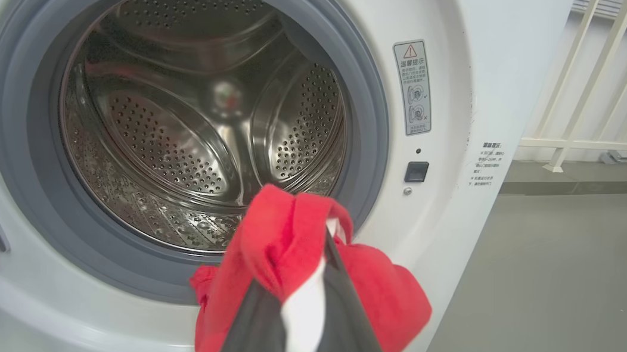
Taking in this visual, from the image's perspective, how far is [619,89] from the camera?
142.7 centimetres

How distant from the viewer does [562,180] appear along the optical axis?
4.658 feet

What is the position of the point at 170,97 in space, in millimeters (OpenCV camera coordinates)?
(-276, -152, 560)

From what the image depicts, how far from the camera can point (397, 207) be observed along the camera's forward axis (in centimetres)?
32.0

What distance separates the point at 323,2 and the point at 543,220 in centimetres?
141.3

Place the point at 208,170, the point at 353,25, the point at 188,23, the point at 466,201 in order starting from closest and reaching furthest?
the point at 353,25 < the point at 466,201 < the point at 188,23 < the point at 208,170

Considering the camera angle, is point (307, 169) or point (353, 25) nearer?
point (353, 25)

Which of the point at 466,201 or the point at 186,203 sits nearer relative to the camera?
the point at 466,201

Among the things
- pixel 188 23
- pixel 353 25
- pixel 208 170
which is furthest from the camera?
pixel 208 170

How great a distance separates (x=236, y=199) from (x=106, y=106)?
32.1 cm

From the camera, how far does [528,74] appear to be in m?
0.27

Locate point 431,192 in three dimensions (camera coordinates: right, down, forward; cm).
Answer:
(13.0, 1.9, 31.9)

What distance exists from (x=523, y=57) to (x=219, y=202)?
603 mm

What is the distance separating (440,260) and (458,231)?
4.3cm

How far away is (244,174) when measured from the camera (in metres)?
0.66

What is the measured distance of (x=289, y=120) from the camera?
2.022 feet

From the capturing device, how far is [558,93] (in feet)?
4.49

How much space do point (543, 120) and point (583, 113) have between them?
0.564 ft

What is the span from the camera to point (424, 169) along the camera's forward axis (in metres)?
0.30

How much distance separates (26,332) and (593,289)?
4.282 feet

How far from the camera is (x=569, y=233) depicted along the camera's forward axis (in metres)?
1.14

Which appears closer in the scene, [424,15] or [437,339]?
[424,15]

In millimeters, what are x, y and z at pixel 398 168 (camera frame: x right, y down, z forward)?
(87, -7, 299)
